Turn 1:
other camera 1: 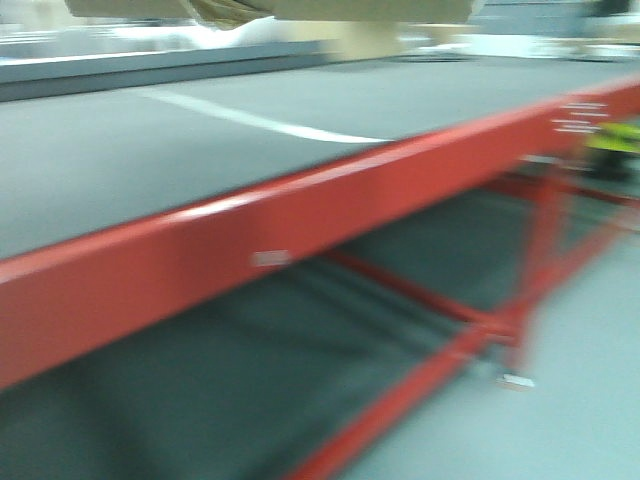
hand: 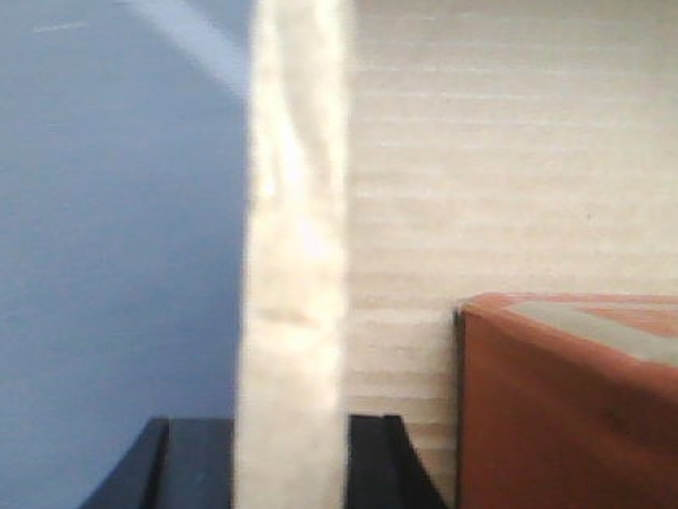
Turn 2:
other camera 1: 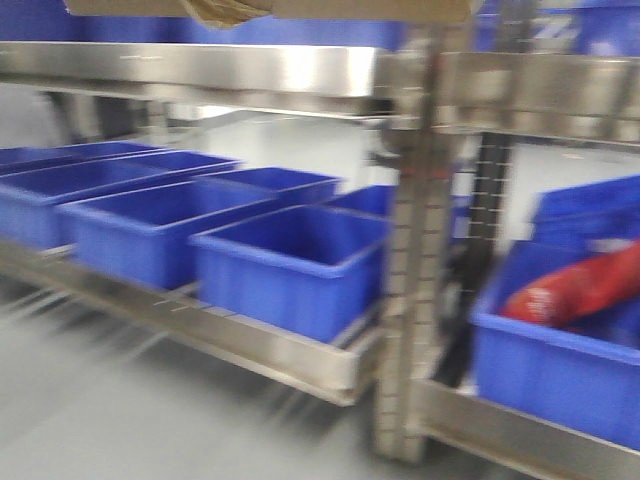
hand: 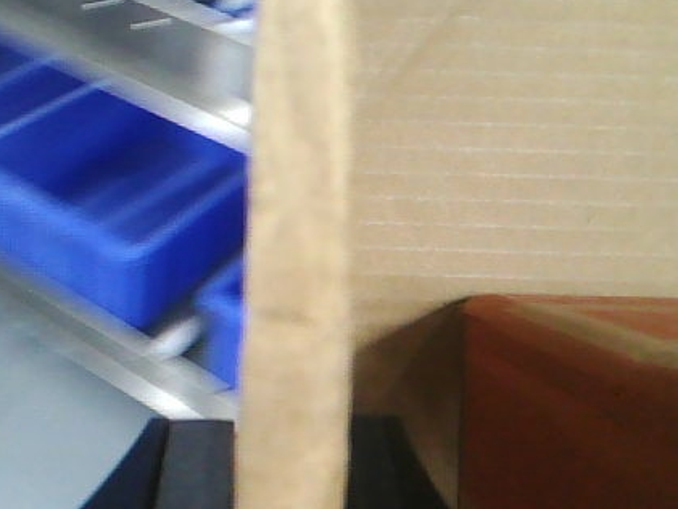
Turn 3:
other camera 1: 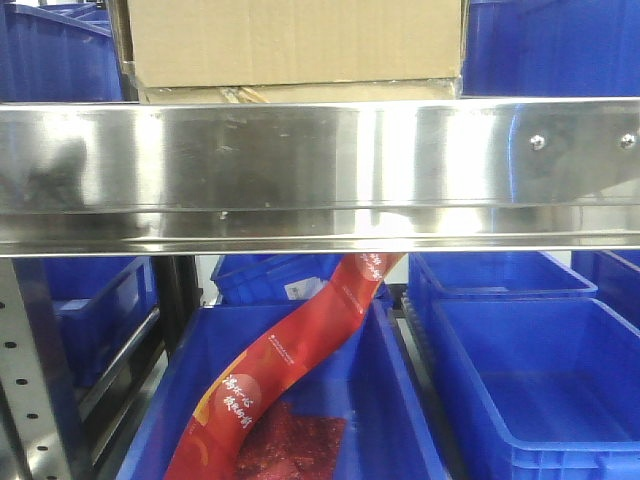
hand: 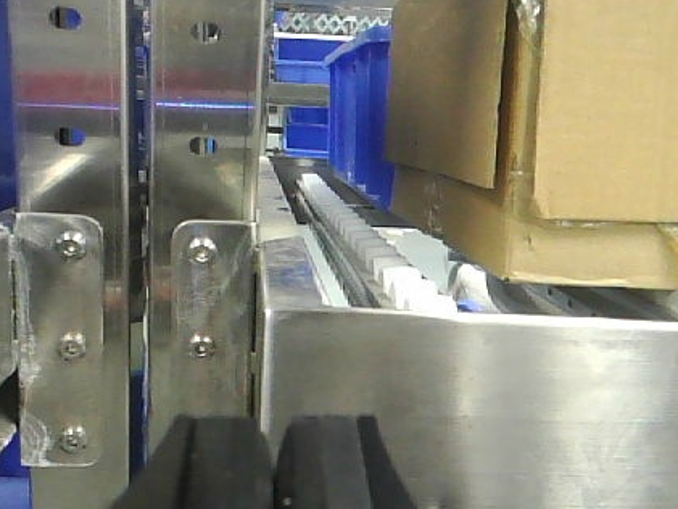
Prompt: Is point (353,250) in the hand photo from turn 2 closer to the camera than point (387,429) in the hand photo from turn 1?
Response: no

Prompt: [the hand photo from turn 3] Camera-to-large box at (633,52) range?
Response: roughly 42.1 cm

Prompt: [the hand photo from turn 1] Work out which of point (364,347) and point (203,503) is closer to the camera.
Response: point (203,503)

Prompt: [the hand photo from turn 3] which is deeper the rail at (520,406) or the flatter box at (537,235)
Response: the flatter box

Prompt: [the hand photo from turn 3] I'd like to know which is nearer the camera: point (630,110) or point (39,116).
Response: point (39,116)

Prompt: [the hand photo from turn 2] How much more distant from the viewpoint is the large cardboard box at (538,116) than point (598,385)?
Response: roughly 10.2 cm

